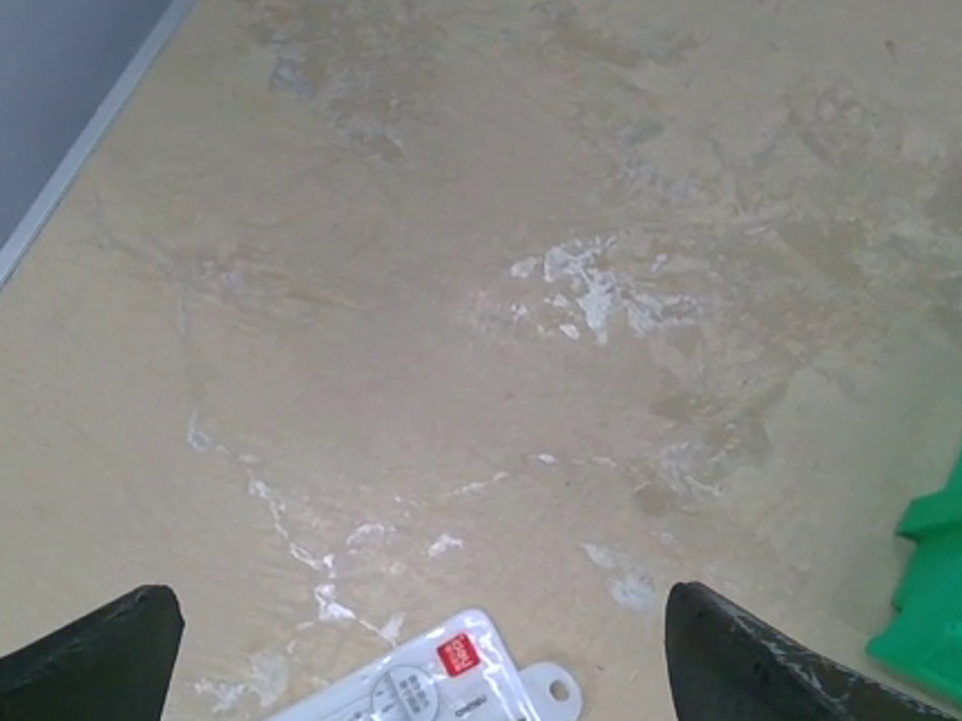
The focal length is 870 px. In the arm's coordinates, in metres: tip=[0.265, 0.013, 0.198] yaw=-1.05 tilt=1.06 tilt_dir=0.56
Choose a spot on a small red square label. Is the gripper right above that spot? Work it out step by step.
Small red square label: at (458, 652)
Where the gripper would land: (465, 636)
Gap right in the picture ≈ -0.002 m
Gap up in the picture ≈ -0.006 m
Picture right, in the arm's axes = (cos(yaw), sin(yaw)) = (cos(-1.05), sin(-1.05)) = (0.498, -0.867)
Picture up, in the arm's axes = (-sin(yaw), cos(yaw)) = (0.867, 0.498)
Move = gap right × picture right + gap up × picture up = -0.002 × (0.498, -0.867) + (-0.006) × (0.867, 0.498) = (-0.006, -0.001) m
Goal = tip + move = (0.265, 0.013) + (-0.006, -0.001) = (0.259, 0.012) m
Length of the move = √((-0.006)² + (-0.001)²) = 0.006 m
Lined up (within 0.02 m)? 0.006 < 0.02, so yes
